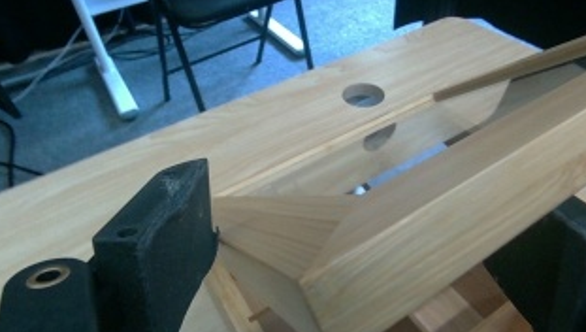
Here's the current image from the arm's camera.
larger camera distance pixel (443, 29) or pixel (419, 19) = pixel (419, 19)
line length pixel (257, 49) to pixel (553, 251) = 1.79 m
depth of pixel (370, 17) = 1.96 m
